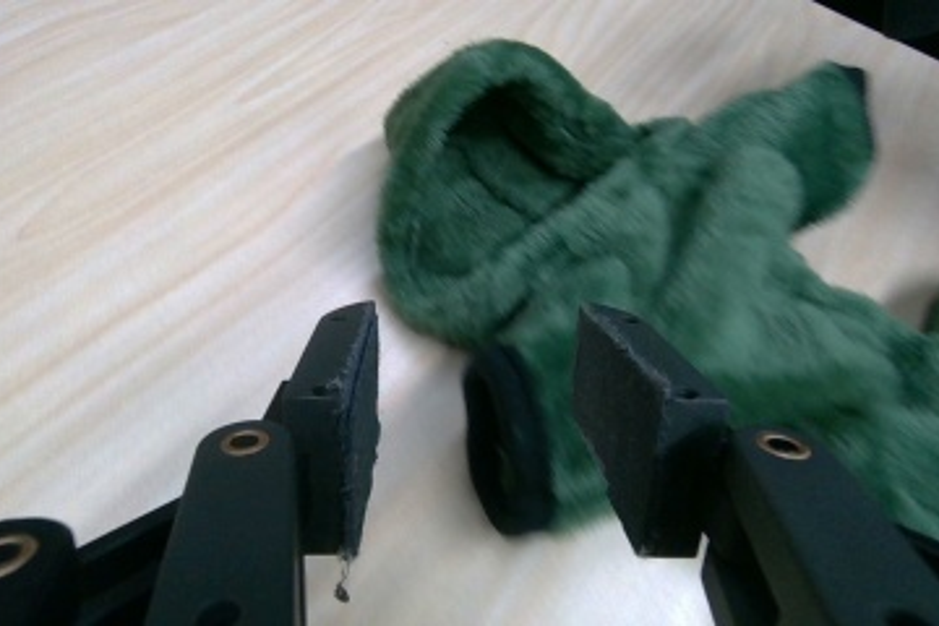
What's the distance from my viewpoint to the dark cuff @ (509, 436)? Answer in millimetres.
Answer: Roughly 146mm.
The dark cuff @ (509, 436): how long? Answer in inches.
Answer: Roughly 2.0in.
